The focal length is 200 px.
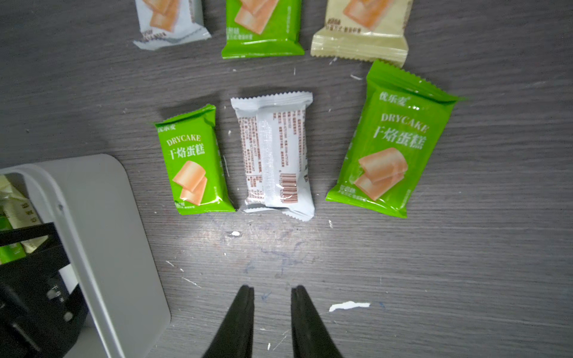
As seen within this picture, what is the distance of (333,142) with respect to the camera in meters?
0.143

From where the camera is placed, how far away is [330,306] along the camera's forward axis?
0.175 metres

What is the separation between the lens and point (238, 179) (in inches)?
6.48

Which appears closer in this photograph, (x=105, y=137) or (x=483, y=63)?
(x=483, y=63)

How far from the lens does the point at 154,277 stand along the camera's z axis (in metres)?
0.199

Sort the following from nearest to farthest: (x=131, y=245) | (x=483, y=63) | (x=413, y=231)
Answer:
(x=483, y=63) < (x=413, y=231) < (x=131, y=245)

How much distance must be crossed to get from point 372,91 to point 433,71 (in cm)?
4.0

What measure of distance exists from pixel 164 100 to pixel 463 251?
24.8cm

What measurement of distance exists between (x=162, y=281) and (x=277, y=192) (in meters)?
0.164

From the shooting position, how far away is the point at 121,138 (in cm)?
17.8

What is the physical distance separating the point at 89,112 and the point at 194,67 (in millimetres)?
111

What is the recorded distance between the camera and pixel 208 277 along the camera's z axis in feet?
0.638

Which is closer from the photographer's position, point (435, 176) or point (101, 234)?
point (435, 176)

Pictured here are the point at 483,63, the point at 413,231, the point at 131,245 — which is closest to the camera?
the point at 483,63

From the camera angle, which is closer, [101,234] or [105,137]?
[101,234]

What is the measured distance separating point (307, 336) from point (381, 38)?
0.137 m

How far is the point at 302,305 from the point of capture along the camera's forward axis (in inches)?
2.83

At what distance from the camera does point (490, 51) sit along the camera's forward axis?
115 mm

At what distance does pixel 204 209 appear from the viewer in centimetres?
16.4

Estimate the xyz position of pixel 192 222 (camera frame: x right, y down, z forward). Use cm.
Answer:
(-7.9, 3.6, 18.3)

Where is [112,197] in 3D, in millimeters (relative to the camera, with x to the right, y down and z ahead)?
(-140, 14, 168)

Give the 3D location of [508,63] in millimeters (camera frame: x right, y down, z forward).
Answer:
(131, -62, 114)

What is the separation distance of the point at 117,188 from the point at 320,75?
18.6cm
